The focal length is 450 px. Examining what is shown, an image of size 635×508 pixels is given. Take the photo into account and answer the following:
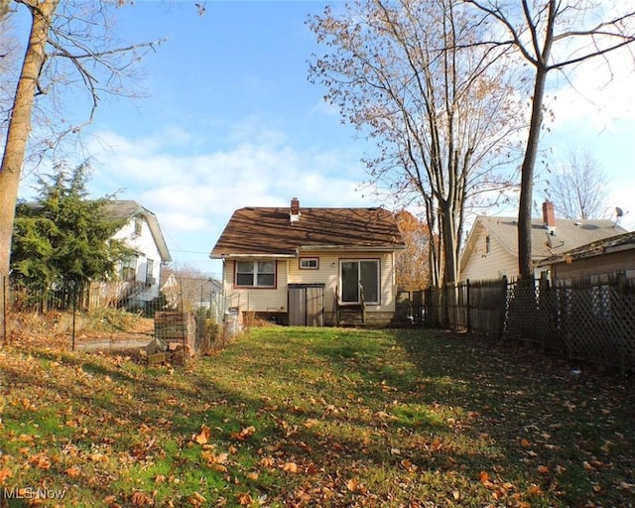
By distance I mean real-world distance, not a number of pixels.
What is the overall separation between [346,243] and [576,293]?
12.3 meters

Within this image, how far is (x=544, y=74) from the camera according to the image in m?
12.1

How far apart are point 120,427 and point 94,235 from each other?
447 inches

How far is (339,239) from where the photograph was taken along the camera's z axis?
20.8 metres

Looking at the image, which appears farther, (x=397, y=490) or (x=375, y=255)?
(x=375, y=255)

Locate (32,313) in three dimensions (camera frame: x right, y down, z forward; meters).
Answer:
(-7.32, 1.52, 11.62)

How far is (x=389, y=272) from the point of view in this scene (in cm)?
2036

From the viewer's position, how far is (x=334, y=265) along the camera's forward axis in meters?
20.6

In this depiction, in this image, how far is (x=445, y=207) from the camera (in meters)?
18.3

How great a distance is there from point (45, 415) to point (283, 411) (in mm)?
2670

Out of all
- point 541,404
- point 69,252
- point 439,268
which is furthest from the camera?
point 439,268

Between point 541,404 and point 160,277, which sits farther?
point 160,277

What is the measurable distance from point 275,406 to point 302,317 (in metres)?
12.9

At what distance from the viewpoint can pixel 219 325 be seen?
35.5 ft

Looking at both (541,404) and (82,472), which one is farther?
(541,404)

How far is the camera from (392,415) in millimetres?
5656

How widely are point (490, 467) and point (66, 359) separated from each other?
6.79 meters

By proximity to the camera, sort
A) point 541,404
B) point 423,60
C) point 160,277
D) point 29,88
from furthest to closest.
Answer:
1. point 160,277
2. point 423,60
3. point 29,88
4. point 541,404

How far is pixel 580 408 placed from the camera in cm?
598

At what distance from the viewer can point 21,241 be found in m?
12.6

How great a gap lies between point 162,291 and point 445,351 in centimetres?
1643

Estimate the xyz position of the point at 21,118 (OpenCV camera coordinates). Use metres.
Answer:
(-6.51, -2.98, 9.95)

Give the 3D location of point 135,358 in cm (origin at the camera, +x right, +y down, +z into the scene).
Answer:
(-340, 195, 845)
